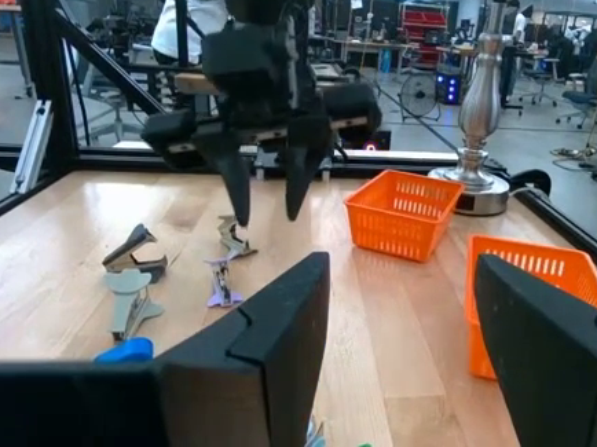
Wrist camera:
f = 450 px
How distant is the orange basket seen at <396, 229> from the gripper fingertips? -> 385 millimetres.
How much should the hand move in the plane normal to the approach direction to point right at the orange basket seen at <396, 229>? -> Right 23 millimetres, down 149 millimetres.
